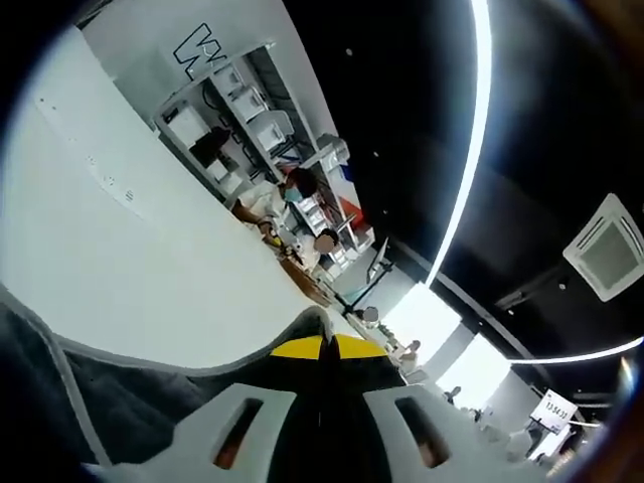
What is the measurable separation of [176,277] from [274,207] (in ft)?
4.367

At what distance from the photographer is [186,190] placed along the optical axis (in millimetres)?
484

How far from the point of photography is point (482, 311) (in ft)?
12.361

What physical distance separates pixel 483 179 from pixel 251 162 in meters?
2.991

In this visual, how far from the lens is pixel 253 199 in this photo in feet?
4.559

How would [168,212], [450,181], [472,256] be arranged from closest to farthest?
[168,212]
[450,181]
[472,256]

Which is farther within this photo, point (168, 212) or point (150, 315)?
point (168, 212)

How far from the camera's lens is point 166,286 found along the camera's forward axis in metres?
0.166

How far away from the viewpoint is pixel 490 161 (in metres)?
1.716

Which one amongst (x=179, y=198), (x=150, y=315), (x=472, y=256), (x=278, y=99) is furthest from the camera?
(x=472, y=256)

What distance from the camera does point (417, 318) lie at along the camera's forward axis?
15.750ft

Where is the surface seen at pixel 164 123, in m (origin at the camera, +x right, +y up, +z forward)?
(-1.333, 0.978, 1.181)

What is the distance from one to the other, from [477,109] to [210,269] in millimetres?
1875

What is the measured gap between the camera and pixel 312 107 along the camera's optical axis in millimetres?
2603

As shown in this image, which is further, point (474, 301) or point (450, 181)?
point (474, 301)

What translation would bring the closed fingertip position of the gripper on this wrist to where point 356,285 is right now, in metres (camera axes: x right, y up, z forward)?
(0.786, -1.045, 5.063)

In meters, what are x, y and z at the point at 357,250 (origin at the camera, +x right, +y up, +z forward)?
(0.707, -0.193, 4.602)

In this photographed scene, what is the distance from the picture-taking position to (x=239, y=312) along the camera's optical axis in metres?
0.279

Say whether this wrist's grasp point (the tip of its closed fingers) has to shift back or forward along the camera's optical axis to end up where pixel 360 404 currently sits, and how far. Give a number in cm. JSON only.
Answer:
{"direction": "back", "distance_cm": 7.1}

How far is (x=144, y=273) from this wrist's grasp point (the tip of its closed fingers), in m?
0.169

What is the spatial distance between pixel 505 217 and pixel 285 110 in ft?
10.091

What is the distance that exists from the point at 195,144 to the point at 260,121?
696 mm

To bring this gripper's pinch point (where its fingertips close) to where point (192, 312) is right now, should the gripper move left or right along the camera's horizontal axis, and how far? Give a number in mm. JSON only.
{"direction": "left", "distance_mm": 132}

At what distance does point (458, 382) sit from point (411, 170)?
5063mm

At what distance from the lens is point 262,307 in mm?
375

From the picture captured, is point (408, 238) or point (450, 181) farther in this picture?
point (408, 238)

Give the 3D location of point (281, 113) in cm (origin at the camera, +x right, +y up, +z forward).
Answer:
(-43.6, 127.0, 181.2)
